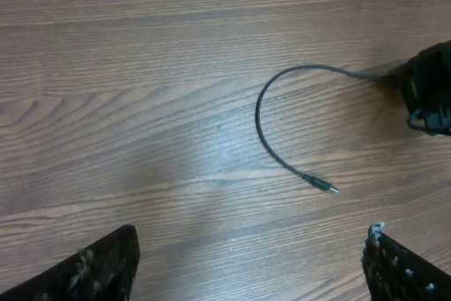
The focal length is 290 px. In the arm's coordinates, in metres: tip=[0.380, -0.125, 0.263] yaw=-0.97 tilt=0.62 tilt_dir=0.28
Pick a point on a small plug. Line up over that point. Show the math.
Small plug: at (314, 181)
Where the gripper would land: (206, 194)
Offset right in the image ≈ 0.140 m
Offset up in the image ≈ 0.018 m
Image right, in the arm's axes = (cos(yaw), sin(yaw)) = (cos(-0.97), sin(-0.97)) = (0.565, -0.825)
Image up, in the arm's axes = (-sin(yaw), cos(yaw)) = (0.825, 0.565)
Move = offset right × image right + offset up × image up = 0.140 × (0.565, -0.825) + 0.018 × (0.825, 0.565) = (0.094, -0.105) m
New position = tip + move = (0.380, -0.125) + (0.094, -0.105) = (0.474, -0.230) m
Length of the move = √(0.094² + (-0.105)²) = 0.141 m
Lined up before the move (within 0.02 m)? 0.141 ≥ 0.02, so no
